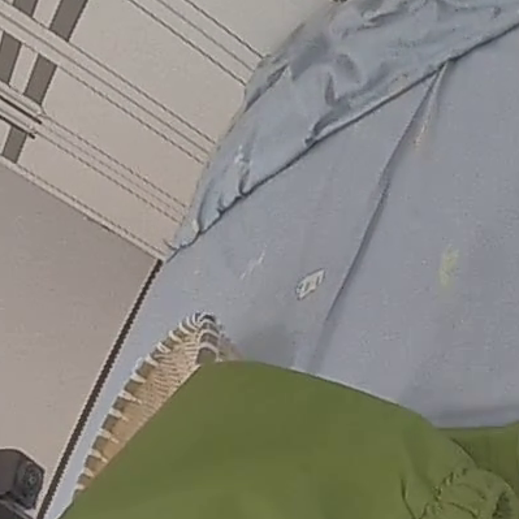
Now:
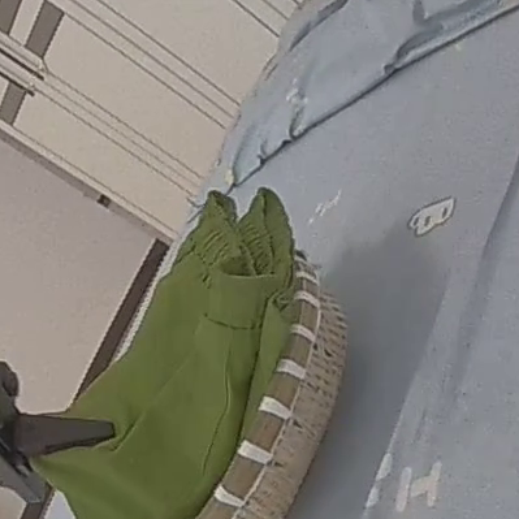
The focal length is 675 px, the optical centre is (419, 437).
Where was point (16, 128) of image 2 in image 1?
[19, 165]
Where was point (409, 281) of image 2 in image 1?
[285, 340]
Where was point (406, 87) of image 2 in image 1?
[319, 160]
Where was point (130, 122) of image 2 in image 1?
[122, 161]
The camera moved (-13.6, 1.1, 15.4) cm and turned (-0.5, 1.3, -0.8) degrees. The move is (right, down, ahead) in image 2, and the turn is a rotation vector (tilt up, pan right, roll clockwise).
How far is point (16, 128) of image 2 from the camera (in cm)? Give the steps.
Match in image 1: (19, 165)
Lens distortion: too large to triangulate
Estimated depth ≈ 194.5 cm
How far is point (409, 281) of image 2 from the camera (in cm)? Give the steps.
Match in image 1: (285, 340)
Lens distortion: small
With the camera's turn undone = (285, 340) rotated by (0.5, -1.3, 0.8) degrees = (270, 332)
Shift in x = 270 - 409 = -139 px
Pixels from centre = 270 - 419 = -149 px
Depth = (focal length * move right - pixels from centre * move ahead) / shift = (675 * (-13.6) - (-149) * 15.4) / (-139) = (-9180 - (-2294.6)) / (-139) = -6885.4 / (-139) = 49.5 cm
